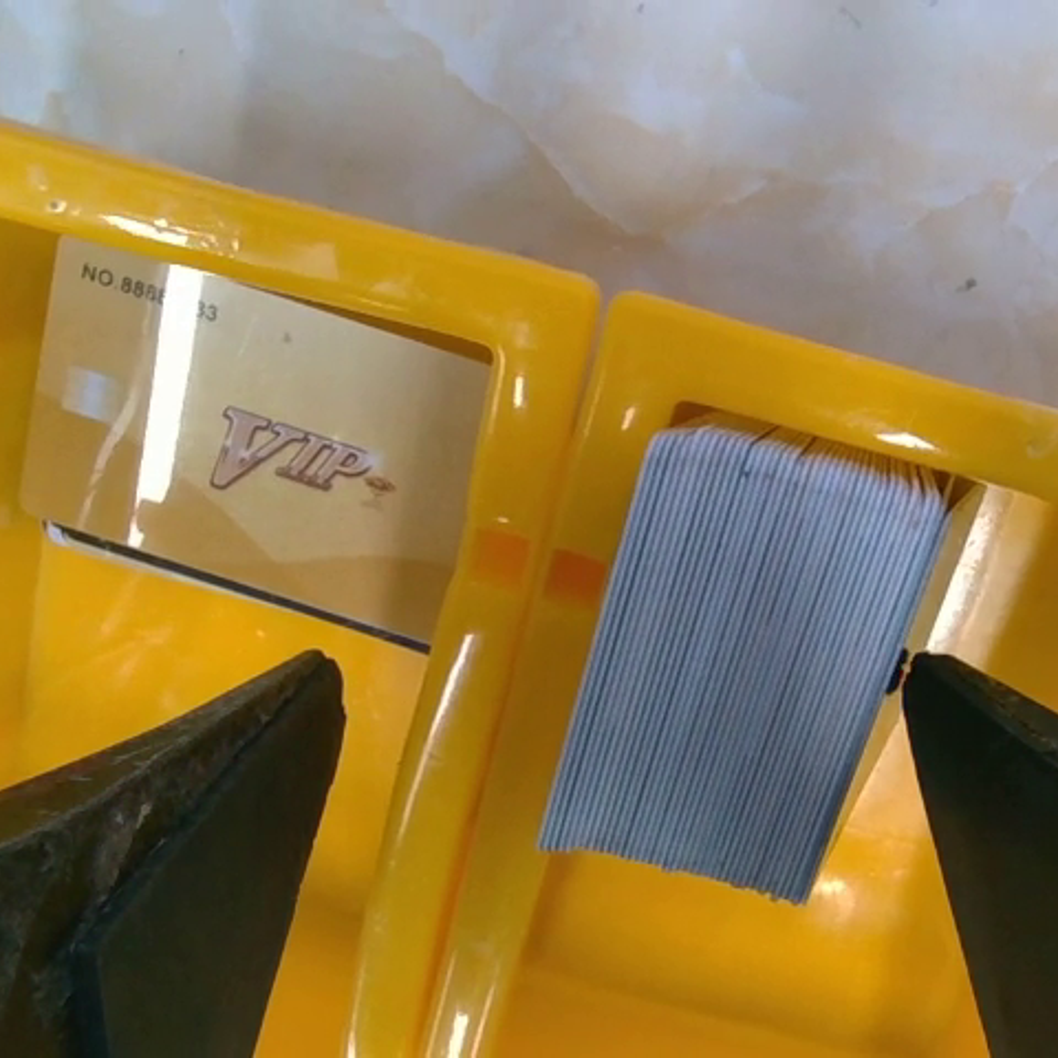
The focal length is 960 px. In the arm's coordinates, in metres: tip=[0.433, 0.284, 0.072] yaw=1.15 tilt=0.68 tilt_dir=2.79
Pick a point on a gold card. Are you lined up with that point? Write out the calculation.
Gold card: pixel (256, 474)
Going straight down, the gripper lands at: (627, 666)
Error right in the picture ≈ -0.071 m
Error up in the picture ≈ 0.025 m
Picture right, in the arm's axes = (cos(yaw), sin(yaw)) = (cos(1.15), sin(1.15)) = (0.408, 0.913)
Picture up, in the arm's axes = (-sin(yaw), cos(yaw)) = (-0.913, 0.408)
Move = error right × picture right + error up × picture up = -0.071 × (0.408, 0.913) + 0.025 × (-0.913, 0.408) = (-0.052, -0.055) m
Target = tip + move = (0.433, 0.284) + (-0.052, -0.055) = (0.381, 0.229) m
Length of the move = √((-0.052)² + (-0.055)²) = 0.076 m
Lined up (within 0.02 m)? 0.076 ≥ 0.02, so no
